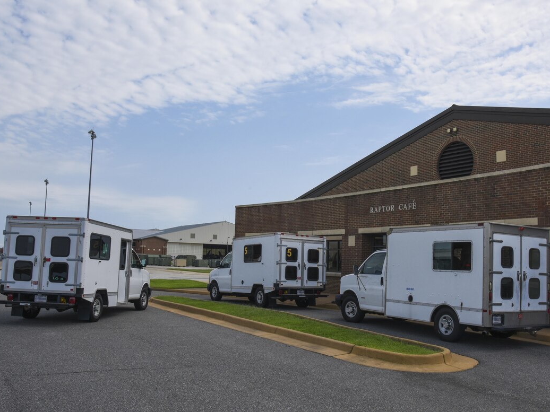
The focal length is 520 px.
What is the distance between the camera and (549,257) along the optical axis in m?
12.5

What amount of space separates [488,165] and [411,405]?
16.2m

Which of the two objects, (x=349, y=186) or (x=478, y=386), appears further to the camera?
(x=349, y=186)

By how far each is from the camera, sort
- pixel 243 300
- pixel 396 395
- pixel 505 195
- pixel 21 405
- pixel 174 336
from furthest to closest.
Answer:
pixel 243 300
pixel 505 195
pixel 174 336
pixel 396 395
pixel 21 405

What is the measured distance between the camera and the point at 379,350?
29.5ft

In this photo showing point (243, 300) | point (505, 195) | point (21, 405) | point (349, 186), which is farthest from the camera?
point (349, 186)

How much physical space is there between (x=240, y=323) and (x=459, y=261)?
543cm

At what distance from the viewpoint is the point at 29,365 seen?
7.64 metres

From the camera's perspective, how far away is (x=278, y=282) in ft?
56.6

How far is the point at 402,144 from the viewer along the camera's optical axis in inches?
943

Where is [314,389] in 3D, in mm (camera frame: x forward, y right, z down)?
(6801, 516, 2395)

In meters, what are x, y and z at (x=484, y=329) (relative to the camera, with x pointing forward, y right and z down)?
(10.67, 4.28, 2.52)

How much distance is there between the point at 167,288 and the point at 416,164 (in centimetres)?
1327

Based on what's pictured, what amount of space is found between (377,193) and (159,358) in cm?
1428

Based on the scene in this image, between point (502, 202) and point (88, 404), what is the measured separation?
13.9m

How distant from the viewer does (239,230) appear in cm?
2754

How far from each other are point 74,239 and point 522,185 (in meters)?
12.6

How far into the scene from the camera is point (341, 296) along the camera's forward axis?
576 inches

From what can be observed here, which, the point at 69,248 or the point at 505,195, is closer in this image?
the point at 69,248

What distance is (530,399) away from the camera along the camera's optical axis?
677 centimetres

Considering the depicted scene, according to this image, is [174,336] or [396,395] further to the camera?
[174,336]

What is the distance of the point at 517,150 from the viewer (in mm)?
19494

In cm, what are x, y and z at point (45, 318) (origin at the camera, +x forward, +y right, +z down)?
(1372, -603, 296)
